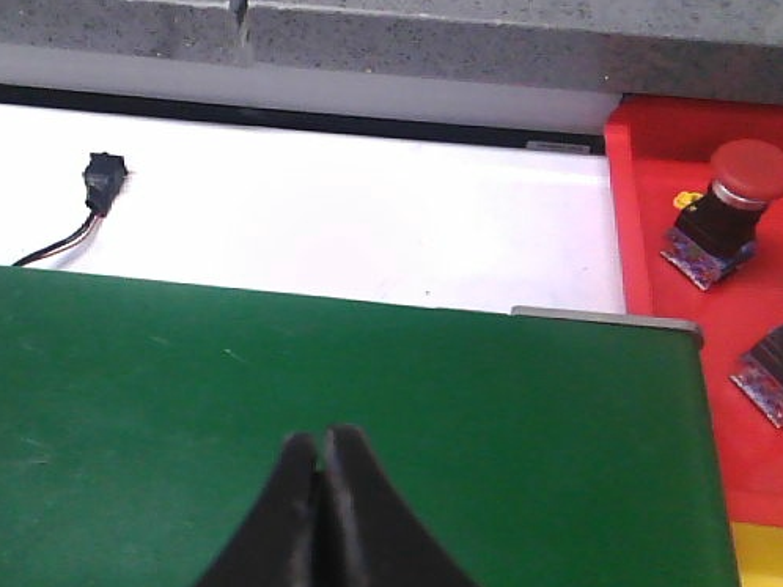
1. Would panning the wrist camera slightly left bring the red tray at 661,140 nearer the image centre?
no
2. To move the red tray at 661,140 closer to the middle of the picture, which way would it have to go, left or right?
left
